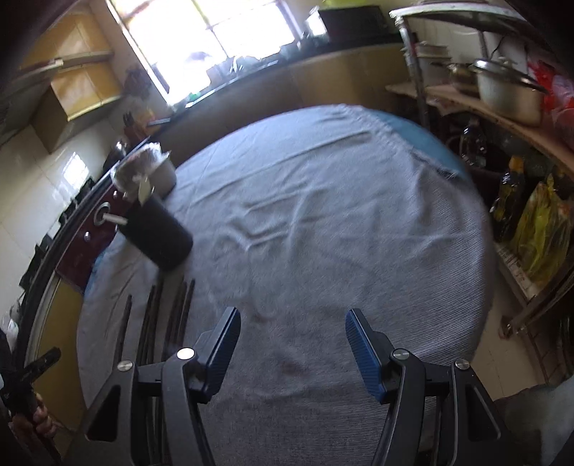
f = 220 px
shallower of pixel column 239, row 386 and pixel column 279, row 125: Pixel column 239, row 386
proximity winner pixel column 283, row 347 vs pixel column 263, row 201: Pixel column 283, row 347
pixel column 433, row 166/pixel column 163, row 132 closer to camera: Pixel column 433, row 166
camera range to pixel column 247, row 372: 6.4 inches
point-to-point distance pixel column 247, row 372–pixel column 433, row 166: 11.5 inches
